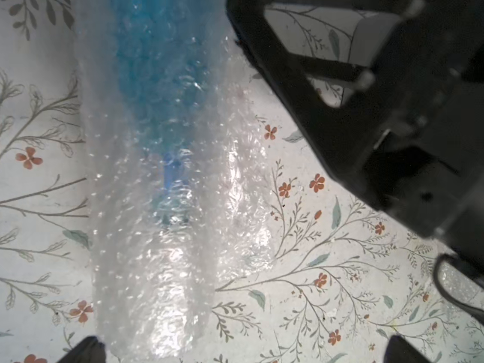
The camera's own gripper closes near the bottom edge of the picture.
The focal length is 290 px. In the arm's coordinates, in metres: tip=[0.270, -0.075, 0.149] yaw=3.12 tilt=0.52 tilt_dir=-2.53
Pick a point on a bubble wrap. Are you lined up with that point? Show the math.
Bubble wrap: pixel (180, 209)
Going straight down, the gripper lands at: (187, 263)
Gap right in the image ≈ -0.004 m
Gap up in the image ≈ 0.029 m
Image right, in the arm's axes = (cos(yaw), sin(yaw)) = (cos(3.12), sin(3.12)) = (-1.000, 0.022)
Image up, in the arm's axes = (-sin(yaw), cos(yaw)) = (-0.022, -1.000)
Move = gap right · image right + gap up · image up = -0.004 · (-1.000, 0.022) + 0.029 · (-0.022, -1.000) = (0.003, -0.029) m
New position = tip + move = (0.270, -0.075) + (0.003, -0.029) = (0.273, -0.104) m
Distance to move = √(0.003² + (-0.029)²) = 0.029 m
Lined up (within 0.02 m)? 0.029 ≥ 0.02, so no
